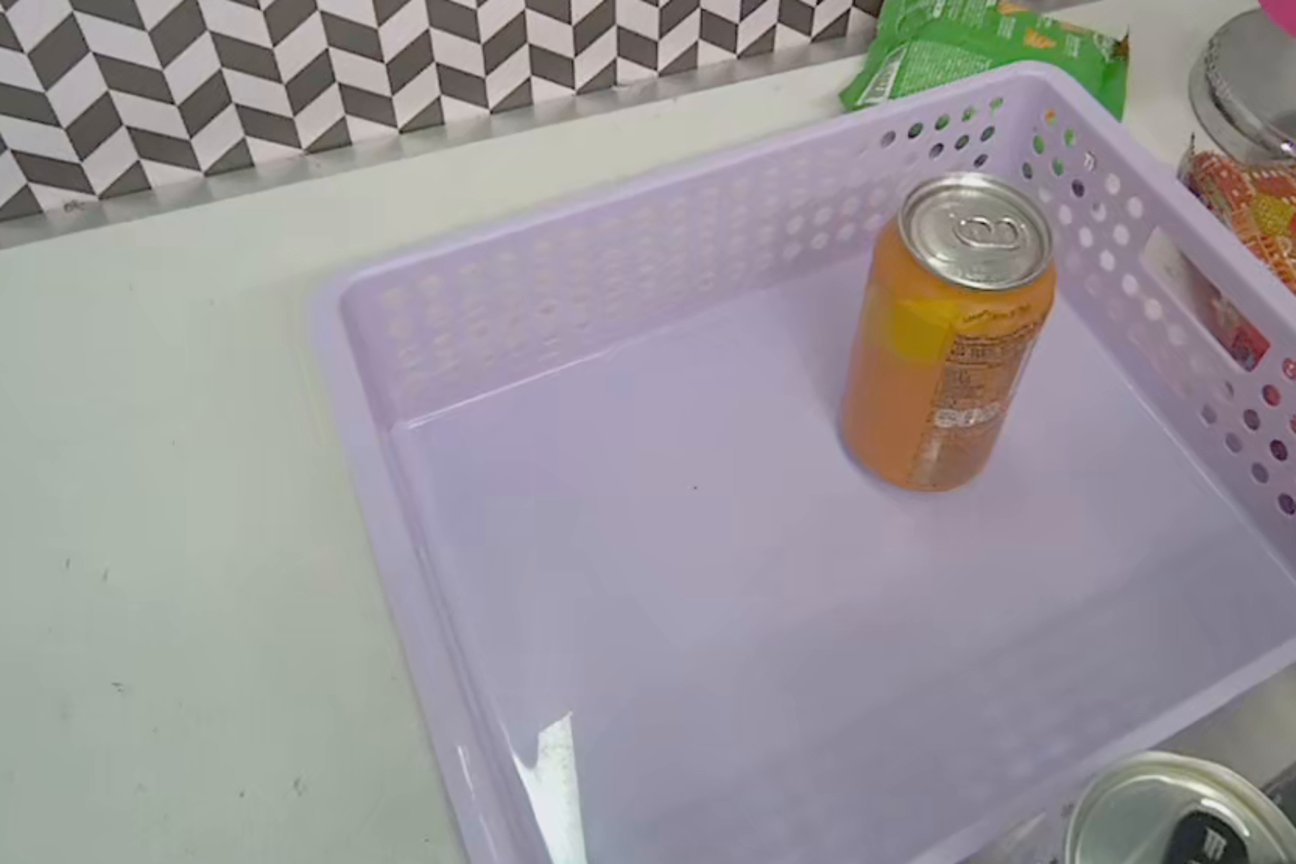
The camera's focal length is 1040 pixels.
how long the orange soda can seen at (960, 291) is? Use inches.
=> 4.7
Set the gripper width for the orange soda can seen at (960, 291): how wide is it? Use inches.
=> 2.3
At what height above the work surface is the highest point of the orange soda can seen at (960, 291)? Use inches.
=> 4.5
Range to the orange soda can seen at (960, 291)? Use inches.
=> 14.1
